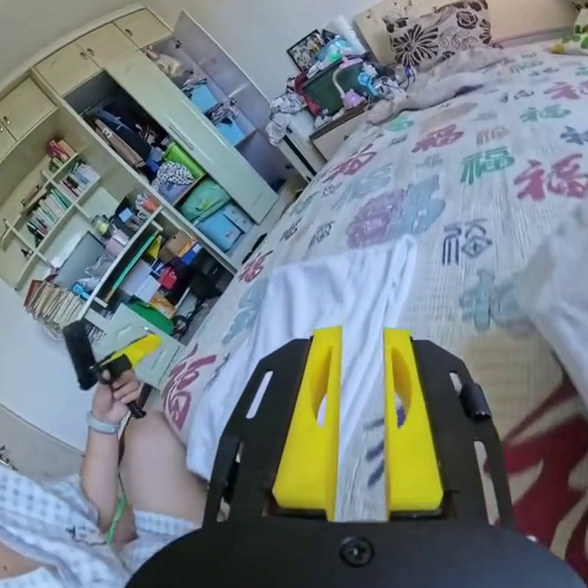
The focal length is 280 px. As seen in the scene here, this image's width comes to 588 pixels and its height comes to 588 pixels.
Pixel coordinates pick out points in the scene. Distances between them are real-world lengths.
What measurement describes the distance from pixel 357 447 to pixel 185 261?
7.783 ft

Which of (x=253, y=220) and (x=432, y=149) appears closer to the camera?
(x=432, y=149)

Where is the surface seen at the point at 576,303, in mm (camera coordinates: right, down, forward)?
(156, -2, 103)

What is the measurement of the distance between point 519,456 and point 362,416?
157mm

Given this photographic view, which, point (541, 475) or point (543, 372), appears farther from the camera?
point (543, 372)

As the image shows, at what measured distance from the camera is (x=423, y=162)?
53.6 cm

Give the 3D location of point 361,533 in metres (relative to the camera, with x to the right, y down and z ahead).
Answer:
(0.010, 0.046, 0.040)

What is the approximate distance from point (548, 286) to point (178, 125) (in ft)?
9.518

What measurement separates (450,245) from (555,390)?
0.756 feet

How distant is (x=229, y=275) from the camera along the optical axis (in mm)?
2547

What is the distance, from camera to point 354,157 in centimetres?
91.1

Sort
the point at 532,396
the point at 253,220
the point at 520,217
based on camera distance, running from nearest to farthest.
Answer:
the point at 532,396 < the point at 520,217 < the point at 253,220

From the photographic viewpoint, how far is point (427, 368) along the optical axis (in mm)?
84

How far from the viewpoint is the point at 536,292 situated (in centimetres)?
13.4

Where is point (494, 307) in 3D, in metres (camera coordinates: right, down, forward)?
(0.191, 0.007, 0.223)

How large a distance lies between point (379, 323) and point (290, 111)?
86.87 inches

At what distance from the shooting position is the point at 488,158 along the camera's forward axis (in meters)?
0.384

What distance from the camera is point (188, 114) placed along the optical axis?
2317mm

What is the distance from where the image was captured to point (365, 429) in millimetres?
245

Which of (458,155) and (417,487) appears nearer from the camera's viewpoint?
(417,487)

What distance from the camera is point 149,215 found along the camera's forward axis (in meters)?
2.280

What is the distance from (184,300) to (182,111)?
70.82 inches

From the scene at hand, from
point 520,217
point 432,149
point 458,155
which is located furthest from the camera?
point 432,149
